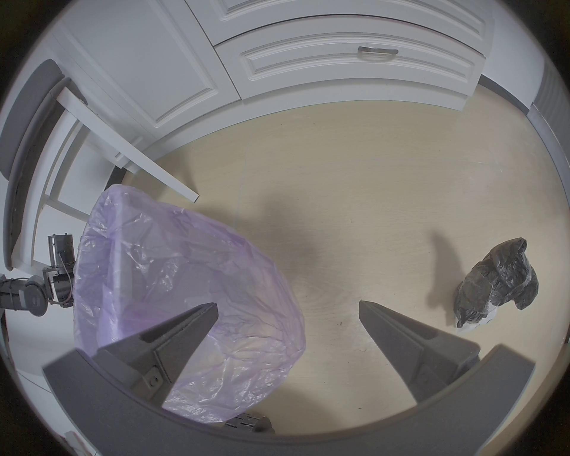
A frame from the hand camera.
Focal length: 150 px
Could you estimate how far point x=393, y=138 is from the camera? The camera is 30.4 centimetres from point x=393, y=138.
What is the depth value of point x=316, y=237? Close to 28.3 centimetres.
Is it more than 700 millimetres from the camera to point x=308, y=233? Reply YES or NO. NO.
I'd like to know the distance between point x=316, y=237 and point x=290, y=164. roughly 18.8 centimetres
